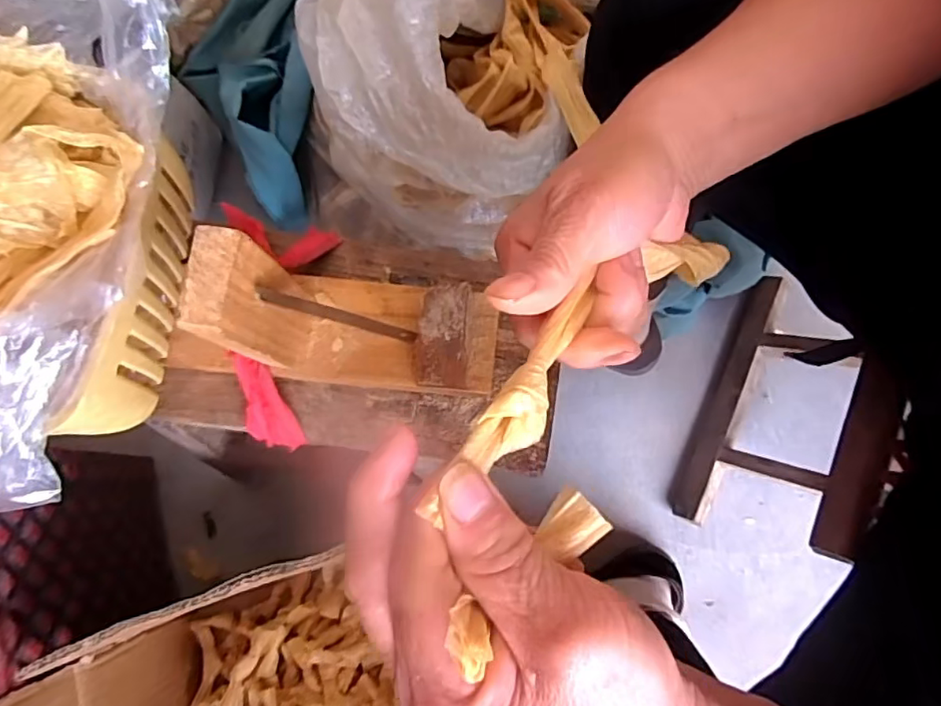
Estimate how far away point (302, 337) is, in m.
0.247
